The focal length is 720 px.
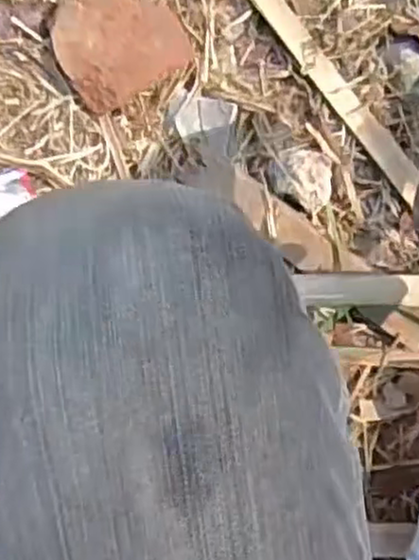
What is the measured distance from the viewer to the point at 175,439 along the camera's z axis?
17.7cm

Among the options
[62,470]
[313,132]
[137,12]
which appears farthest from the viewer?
[313,132]

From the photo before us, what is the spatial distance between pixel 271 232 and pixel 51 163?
0.171 metres

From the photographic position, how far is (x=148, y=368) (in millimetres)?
175

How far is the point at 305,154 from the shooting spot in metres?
0.523

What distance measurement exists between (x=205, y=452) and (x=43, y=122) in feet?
1.315

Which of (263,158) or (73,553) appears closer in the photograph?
(73,553)

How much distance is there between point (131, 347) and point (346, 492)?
3.73 inches

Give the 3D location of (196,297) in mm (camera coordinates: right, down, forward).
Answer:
(-3, 4, 181)

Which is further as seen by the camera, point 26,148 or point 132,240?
point 26,148

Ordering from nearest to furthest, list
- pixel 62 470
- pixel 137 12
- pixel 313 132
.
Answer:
pixel 62 470
pixel 137 12
pixel 313 132

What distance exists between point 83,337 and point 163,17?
0.357 m

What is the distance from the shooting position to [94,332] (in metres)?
0.176

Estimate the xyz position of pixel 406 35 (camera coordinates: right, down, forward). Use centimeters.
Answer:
(13.9, -17.3, 50.4)

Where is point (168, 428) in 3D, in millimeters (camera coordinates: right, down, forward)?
(-10, 36, 176)

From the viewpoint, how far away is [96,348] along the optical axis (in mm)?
175

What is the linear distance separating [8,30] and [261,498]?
1.390 feet

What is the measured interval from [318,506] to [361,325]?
371 millimetres

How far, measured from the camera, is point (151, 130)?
21.11 inches

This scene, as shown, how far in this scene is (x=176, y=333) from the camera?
0.581 ft

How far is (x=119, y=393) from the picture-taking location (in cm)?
17.4

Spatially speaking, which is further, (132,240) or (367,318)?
(367,318)

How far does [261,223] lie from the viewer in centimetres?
53.5
